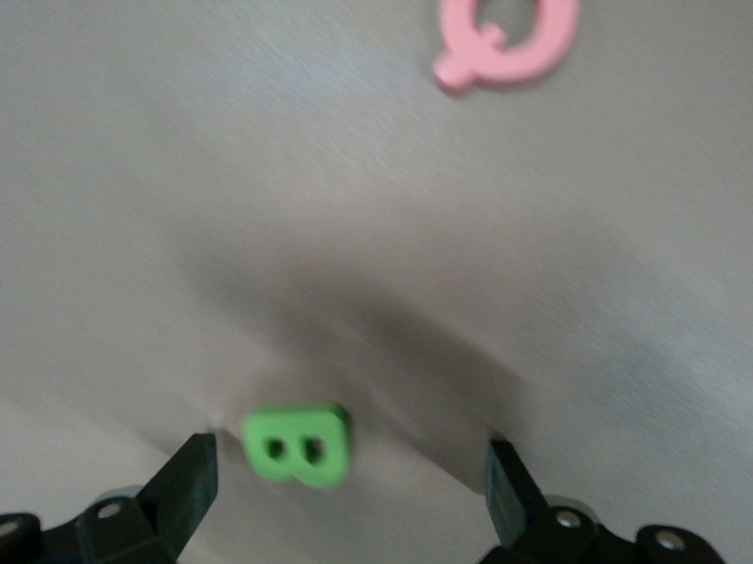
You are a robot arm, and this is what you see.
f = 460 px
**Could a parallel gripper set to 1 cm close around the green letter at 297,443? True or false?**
false

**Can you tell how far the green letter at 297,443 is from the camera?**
Roughly 13.8 cm.

